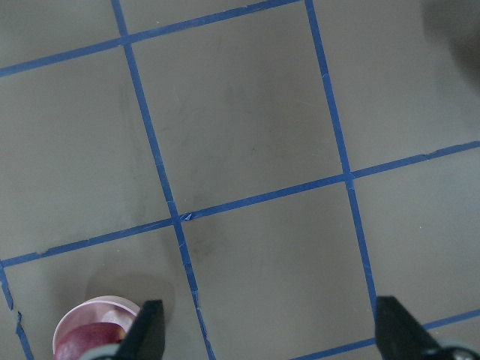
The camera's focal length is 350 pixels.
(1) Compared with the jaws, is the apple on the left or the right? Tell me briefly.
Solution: Hmm, left.
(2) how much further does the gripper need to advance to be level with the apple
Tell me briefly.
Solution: I'd say 23.2 cm.
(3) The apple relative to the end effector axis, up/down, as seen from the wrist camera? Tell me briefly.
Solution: That's 14.9 cm down, gripper frame.
